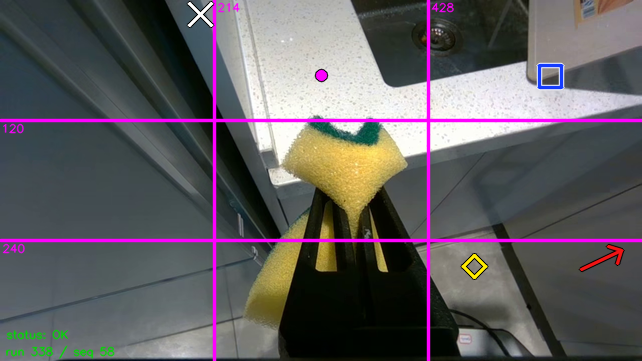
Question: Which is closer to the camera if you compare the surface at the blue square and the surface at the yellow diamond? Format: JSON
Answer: {"result": "surface at the blue square"}

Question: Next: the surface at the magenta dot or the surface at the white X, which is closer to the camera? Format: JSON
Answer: {"result": "surface at the white X"}

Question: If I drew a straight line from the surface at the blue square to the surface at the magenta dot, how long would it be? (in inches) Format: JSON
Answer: {"result_in": 11.3}

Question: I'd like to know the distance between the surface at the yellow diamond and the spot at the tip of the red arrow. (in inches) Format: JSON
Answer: {"result_in": 19.7}

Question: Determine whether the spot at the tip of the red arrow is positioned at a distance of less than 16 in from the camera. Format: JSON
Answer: {"result": false}

